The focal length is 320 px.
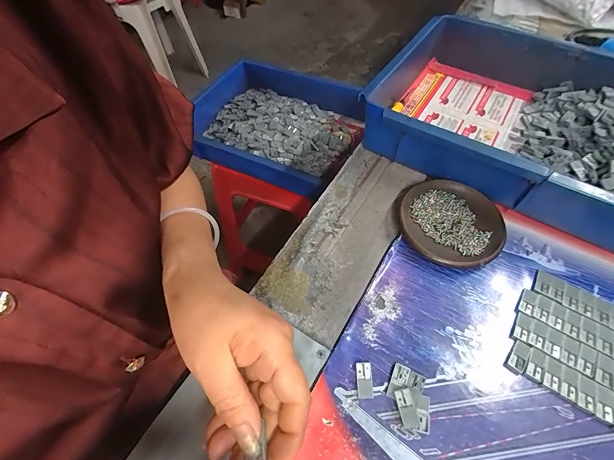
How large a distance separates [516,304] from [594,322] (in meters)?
0.07

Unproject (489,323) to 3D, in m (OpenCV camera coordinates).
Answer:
(0.175, 0.089, 0.304)

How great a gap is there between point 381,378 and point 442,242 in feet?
0.52

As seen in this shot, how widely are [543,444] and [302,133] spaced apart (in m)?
0.60

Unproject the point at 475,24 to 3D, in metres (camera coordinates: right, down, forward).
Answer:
(0.253, -0.310, 0.477)

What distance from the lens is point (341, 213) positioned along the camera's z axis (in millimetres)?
377

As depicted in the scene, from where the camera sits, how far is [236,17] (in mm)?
2206

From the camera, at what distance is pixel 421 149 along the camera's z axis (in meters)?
0.37

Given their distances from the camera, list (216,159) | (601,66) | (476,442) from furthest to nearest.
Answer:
(216,159) → (601,66) → (476,442)

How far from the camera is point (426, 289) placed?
1.062 feet

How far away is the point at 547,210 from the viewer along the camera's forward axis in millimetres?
341

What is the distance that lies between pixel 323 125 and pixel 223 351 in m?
0.61

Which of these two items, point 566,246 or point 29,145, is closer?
point 29,145

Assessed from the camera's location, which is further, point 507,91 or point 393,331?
point 507,91

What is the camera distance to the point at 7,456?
16.5cm

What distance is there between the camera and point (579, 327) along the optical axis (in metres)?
0.30

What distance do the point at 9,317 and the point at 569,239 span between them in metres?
0.49

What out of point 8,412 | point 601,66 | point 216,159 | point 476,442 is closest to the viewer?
point 8,412

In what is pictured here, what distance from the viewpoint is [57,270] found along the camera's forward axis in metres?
0.19

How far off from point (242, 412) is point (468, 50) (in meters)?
0.60

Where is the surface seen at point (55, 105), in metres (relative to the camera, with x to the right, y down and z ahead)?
(-0.142, -0.070, 0.179)

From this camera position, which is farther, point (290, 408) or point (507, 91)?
point (507, 91)

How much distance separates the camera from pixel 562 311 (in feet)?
1.00
